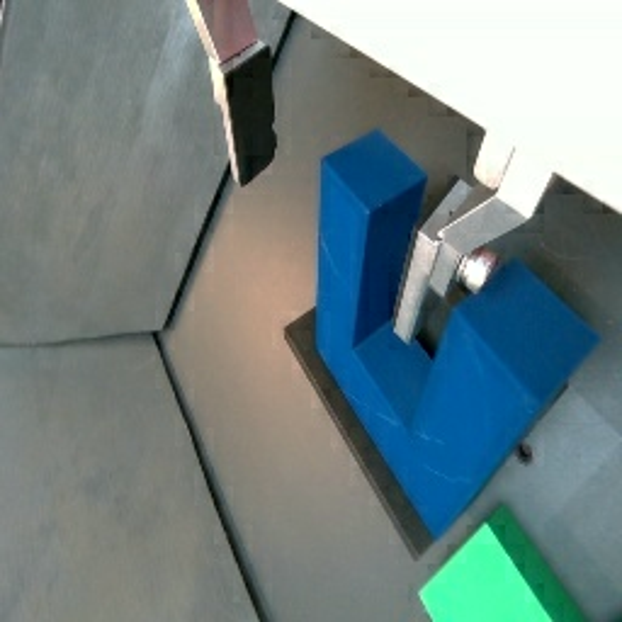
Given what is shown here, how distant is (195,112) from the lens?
32.0cm

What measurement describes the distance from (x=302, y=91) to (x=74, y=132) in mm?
208

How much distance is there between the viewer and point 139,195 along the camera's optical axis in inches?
13.59

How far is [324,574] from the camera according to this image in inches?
9.92

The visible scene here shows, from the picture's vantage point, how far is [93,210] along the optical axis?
354 millimetres

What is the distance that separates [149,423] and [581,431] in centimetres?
33.1

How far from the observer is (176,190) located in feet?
1.119

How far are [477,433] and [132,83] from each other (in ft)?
1.077

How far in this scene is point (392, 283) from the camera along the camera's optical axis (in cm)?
18.1

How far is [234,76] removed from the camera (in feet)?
0.434

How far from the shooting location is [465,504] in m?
0.151

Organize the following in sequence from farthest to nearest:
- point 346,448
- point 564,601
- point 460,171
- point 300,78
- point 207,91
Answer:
1. point 207,91
2. point 300,78
3. point 346,448
4. point 460,171
5. point 564,601

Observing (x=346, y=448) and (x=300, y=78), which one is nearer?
(x=346, y=448)

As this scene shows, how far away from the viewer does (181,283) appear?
0.380 meters

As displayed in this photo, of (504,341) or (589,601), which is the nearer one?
(504,341)

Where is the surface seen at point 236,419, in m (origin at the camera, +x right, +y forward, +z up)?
(-0.056, 0.316, -0.068)

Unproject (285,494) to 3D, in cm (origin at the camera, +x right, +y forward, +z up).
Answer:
(-1.4, 27.7, -10.1)

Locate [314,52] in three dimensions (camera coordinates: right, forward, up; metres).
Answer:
(0.008, 0.282, 0.145)

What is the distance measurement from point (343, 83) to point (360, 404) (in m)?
0.168

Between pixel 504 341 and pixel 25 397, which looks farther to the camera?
pixel 25 397

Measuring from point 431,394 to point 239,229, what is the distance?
0.737 feet

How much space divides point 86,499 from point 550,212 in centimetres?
37.4

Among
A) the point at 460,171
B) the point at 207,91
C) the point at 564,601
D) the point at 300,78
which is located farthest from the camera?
the point at 207,91
